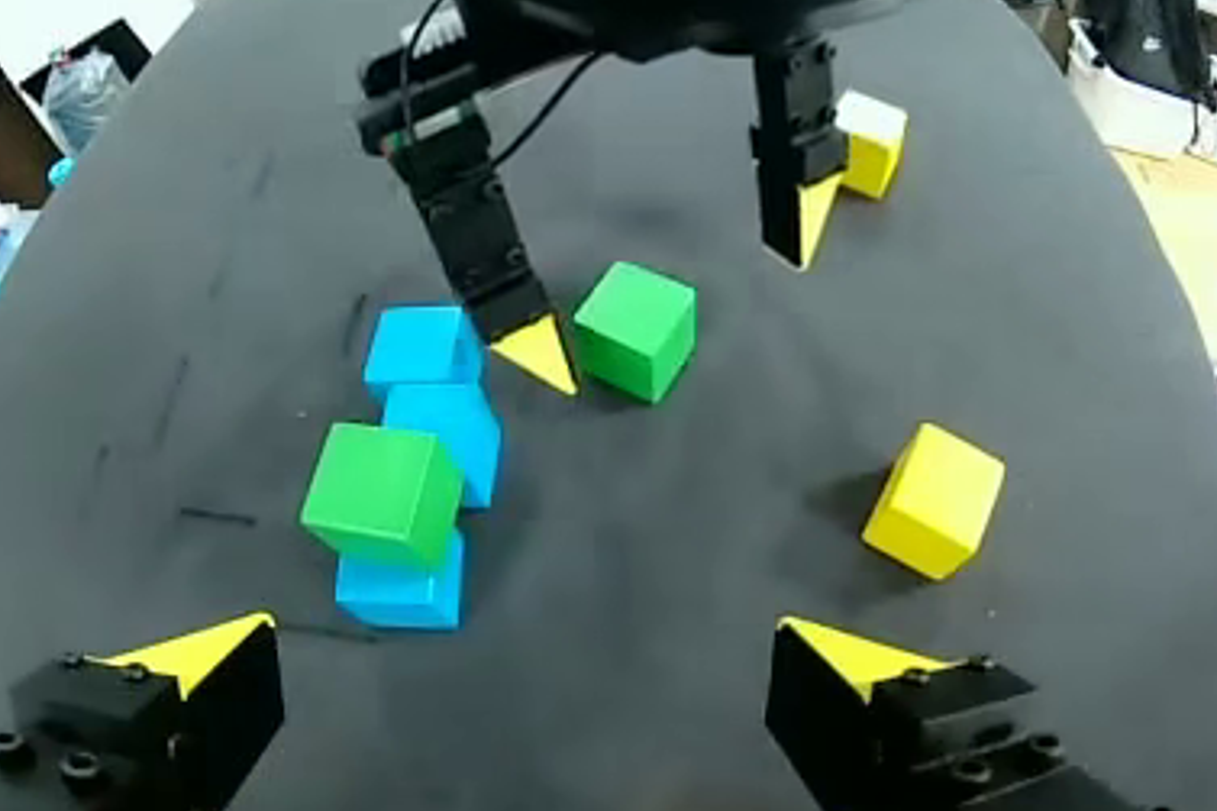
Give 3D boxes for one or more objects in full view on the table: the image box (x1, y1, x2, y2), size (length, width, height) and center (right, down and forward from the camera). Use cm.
1. yellow cube: [862, 423, 1004, 582]; [3.4, 3.3, 3.1]; [9.8, 3.2, 19.0] cm

